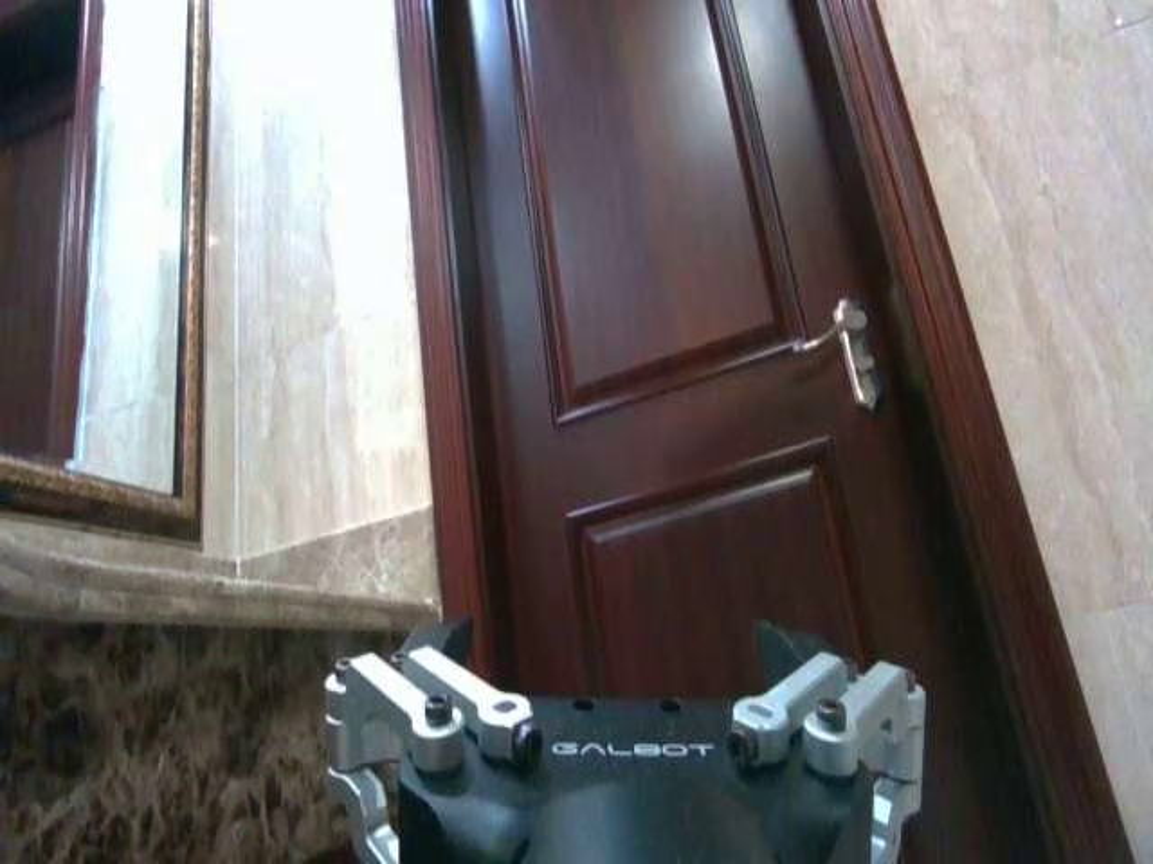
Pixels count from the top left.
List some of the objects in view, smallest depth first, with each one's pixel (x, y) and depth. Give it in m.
silver door handle: [849, 326], 0.963 m
dark red wooden door: [658, 215], 1.109 m
dark red wooden door: [36, 395], 1.329 m
gold framed mirror: [103, 103], 1.345 m

